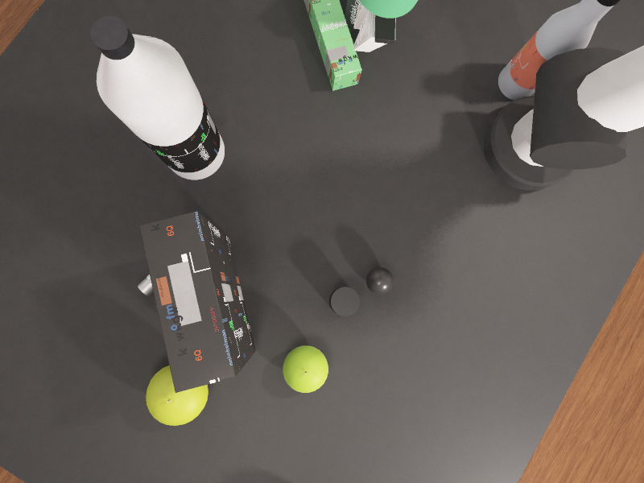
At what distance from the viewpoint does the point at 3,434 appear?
0.626 m

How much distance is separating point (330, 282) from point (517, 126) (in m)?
0.352

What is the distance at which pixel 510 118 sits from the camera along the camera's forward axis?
2.222ft

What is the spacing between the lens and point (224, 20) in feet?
2.330

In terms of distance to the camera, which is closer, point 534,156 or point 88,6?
point 534,156

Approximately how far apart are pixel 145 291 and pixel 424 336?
1.320ft

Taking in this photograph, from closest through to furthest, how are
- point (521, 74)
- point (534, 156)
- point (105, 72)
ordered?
point (105, 72) → point (534, 156) → point (521, 74)

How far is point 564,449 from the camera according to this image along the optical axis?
1451 millimetres

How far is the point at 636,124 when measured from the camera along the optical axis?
0.500 meters

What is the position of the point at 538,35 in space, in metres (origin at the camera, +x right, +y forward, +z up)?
(0.283, 0.601, 0.270)

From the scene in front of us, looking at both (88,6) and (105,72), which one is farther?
(88,6)

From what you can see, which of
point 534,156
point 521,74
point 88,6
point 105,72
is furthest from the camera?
point 88,6

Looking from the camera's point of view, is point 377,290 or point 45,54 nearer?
point 377,290

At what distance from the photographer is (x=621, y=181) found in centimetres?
71.1

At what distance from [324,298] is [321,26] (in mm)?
395

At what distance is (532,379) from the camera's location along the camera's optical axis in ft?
2.196

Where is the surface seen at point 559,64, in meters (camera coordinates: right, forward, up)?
(0.286, 0.553, 0.213)

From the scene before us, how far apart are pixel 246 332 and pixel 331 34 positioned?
17.30 inches

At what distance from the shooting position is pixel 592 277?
2.268 ft

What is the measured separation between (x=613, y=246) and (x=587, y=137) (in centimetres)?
26.0

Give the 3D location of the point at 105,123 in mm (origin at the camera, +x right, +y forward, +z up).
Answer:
(-321, 682, 175)

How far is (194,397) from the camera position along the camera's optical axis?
58.3 cm

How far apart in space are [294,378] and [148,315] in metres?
0.229
